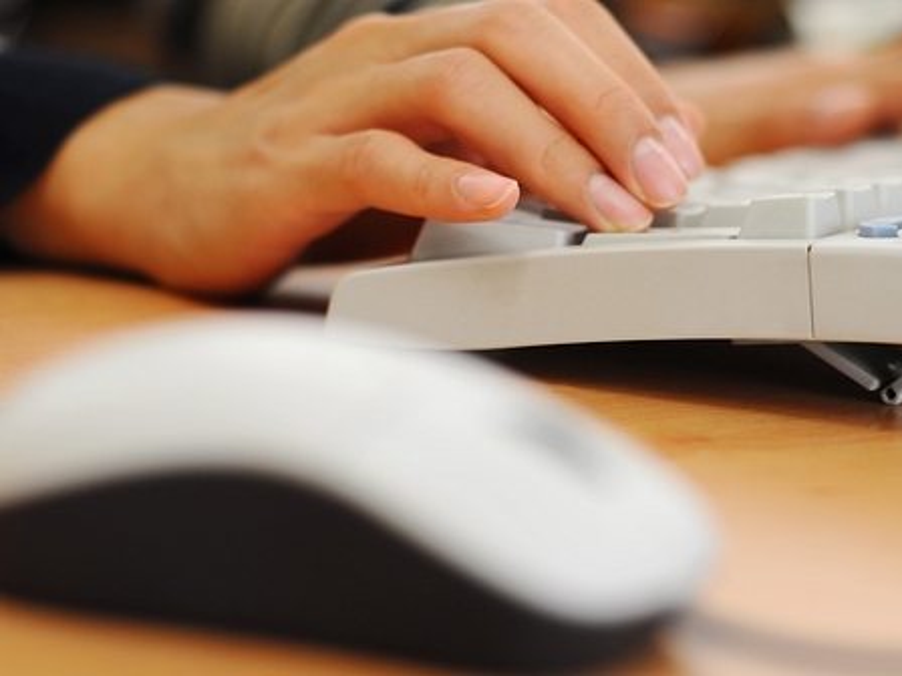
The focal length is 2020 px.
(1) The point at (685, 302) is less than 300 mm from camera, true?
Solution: no
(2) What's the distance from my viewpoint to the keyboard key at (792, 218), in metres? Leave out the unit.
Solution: 0.373
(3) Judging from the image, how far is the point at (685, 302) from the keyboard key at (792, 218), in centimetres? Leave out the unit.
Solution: 2.5
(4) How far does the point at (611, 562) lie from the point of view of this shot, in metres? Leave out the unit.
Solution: 0.268
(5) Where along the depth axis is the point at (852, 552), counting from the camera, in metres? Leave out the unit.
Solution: 0.307
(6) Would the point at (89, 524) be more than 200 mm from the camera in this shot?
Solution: yes
